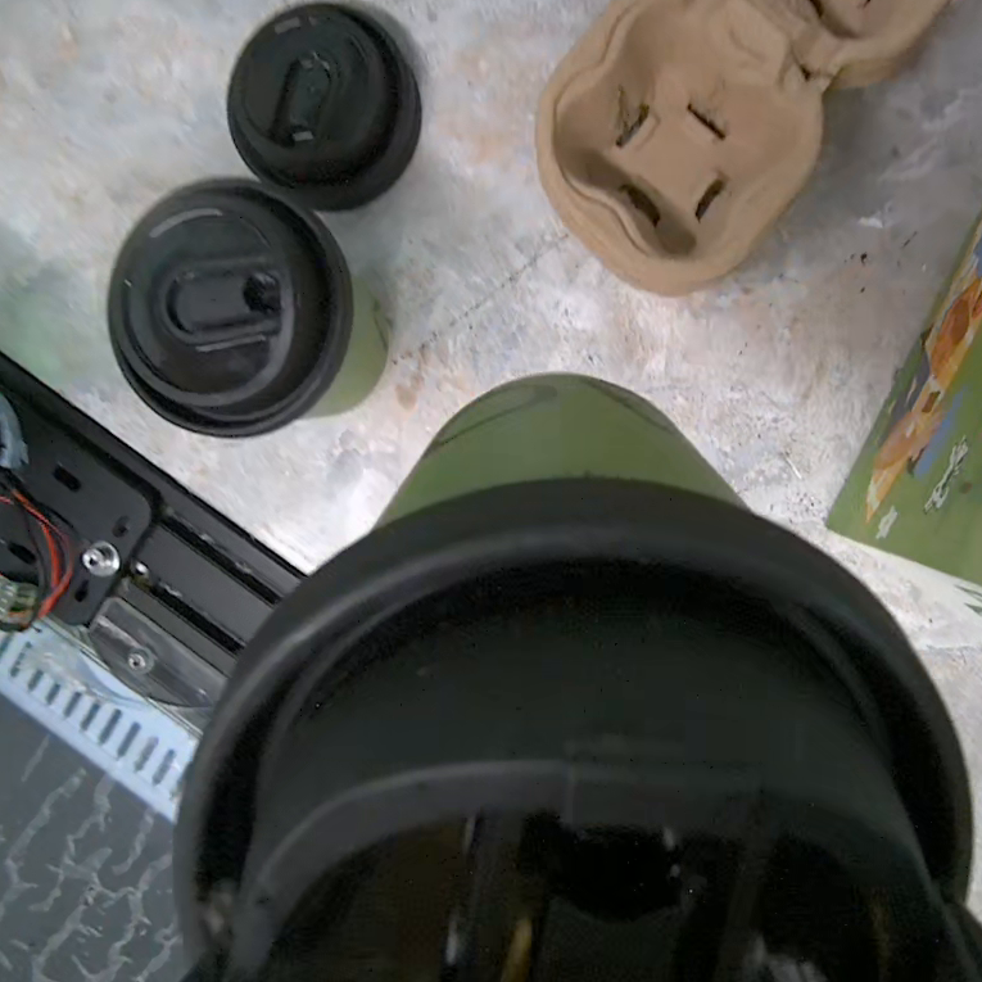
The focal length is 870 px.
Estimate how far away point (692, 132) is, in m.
0.393
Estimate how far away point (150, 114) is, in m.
0.432
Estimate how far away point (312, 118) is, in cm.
39.8
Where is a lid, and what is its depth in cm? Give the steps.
Pixel: (232, 274)
Edges: (126, 240), (329, 382)
Size in the image = √((329 - 126)² + (382 - 240)²) = 248 px
Physical size ≈ 8.4 cm
Distance = focal length · physical size / size in the image = 870 · 8.4 / 248 = 29.5 cm
